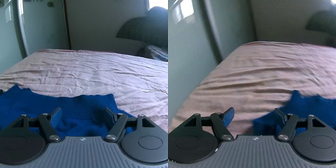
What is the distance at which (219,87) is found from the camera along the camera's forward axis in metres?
0.279

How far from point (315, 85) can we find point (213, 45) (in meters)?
0.758

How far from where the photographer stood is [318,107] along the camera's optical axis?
0.527 feet

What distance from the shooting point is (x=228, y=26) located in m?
0.796

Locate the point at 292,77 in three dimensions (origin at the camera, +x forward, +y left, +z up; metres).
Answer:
(0.257, -0.117, 0.019)

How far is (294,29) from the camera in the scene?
1.062m

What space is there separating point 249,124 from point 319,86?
8.07 inches

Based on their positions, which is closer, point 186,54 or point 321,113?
point 321,113

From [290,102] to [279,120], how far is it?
0.102m

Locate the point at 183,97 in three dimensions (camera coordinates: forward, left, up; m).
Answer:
(0.505, 0.444, -0.085)

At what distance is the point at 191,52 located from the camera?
1.742 ft

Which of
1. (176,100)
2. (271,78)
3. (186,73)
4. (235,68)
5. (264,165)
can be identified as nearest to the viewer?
(264,165)

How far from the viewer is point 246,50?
1.571 ft

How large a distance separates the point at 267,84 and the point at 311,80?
12.9 cm

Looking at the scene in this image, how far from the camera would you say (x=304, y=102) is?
0.590 ft

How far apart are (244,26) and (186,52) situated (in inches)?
33.07

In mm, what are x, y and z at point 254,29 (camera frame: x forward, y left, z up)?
(1275, -32, 825)

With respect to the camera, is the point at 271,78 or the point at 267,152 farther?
the point at 271,78

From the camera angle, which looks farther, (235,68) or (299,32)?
(299,32)

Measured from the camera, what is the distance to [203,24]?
55.4 centimetres

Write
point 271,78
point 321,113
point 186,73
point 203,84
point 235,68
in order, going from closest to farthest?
point 321,113
point 271,78
point 203,84
point 235,68
point 186,73

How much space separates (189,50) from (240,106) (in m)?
0.561

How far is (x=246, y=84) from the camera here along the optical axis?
26.5 cm
